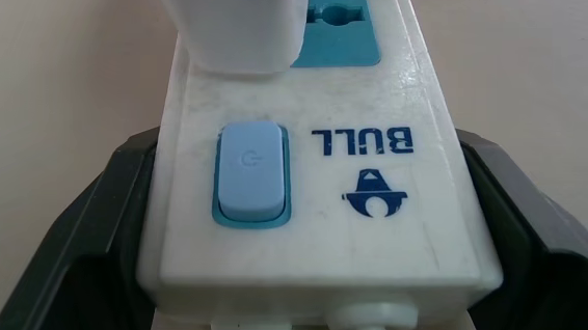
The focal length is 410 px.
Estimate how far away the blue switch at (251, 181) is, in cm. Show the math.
Physical span ≈ 1.9 cm
Opposite edges: (251, 121), (251, 226)
Span in pixels = 226 − 121 = 105 px
Distance from the camera = focal length × physical span ÷ span in pixels = 410 × 1.9 ÷ 105 = 7.4 cm
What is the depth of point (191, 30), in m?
0.077
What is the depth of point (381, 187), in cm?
7.2
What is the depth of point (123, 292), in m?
0.063
